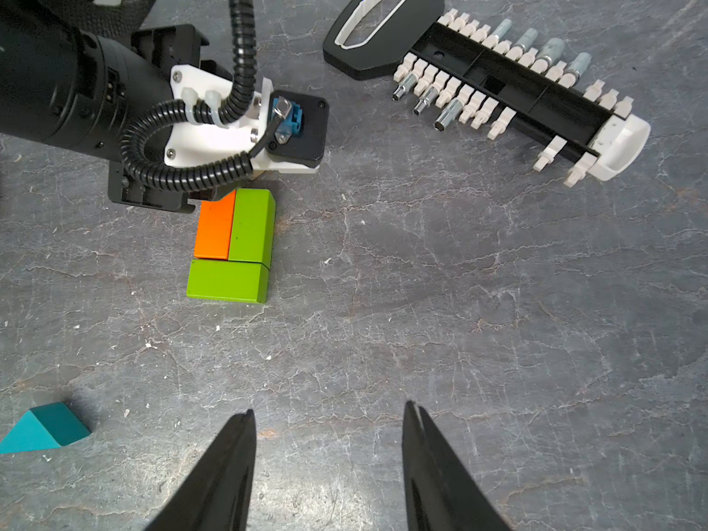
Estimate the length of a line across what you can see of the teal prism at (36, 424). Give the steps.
Physical span ≈ 3.1 cm
Endpoints: (33, 408), (42, 449)
Span in the image = √((42 − 33)² + (449 − 408)²) = 42 px
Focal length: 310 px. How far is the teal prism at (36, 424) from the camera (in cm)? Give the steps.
Depth = focal length × physical span ÷ span in the image = 310 × 3.1 ÷ 42 = 22.9 cm
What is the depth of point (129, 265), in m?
0.296
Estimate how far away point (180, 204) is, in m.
0.193
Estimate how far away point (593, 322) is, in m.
0.262
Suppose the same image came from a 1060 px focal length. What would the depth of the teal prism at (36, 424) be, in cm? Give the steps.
Depth = focal length × physical span ÷ span in the image = 1060 × 3.1 ÷ 42 = 78.2 cm
